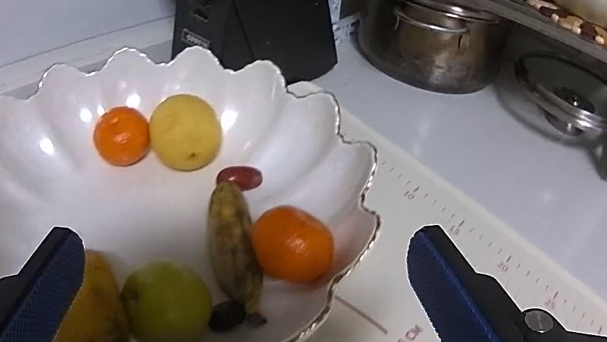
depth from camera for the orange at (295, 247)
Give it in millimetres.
The depth is 221 mm.
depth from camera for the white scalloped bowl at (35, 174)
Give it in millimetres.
The depth is 305 mm.
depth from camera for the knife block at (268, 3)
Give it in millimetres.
The depth is 372 mm.
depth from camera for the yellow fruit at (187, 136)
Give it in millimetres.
The depth is 307 mm.
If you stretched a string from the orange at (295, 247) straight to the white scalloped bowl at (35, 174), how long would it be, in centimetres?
~20.8 cm
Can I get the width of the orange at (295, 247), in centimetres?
It measures about 4.8 cm.
